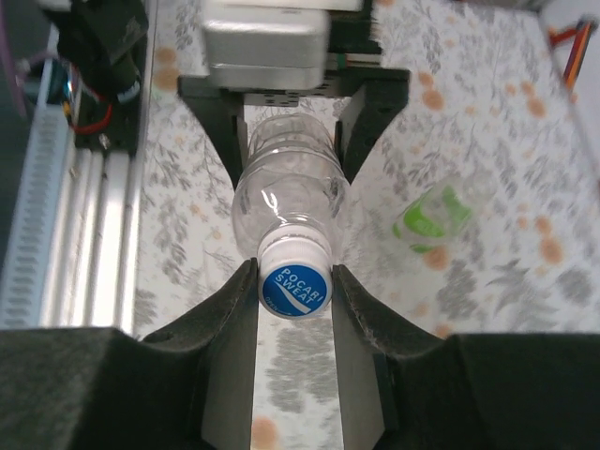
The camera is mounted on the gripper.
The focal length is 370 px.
What is the current distance between the fingertips and the green-tinted bottle at (431, 216)? Answer in a sentence.

The green-tinted bottle at (431, 216) is 11.4 in away.

Tell me how far the end effector's fingertips are from the white bottle cap at (295, 277). Tell me briefly.

About 0.4 in straight-line.

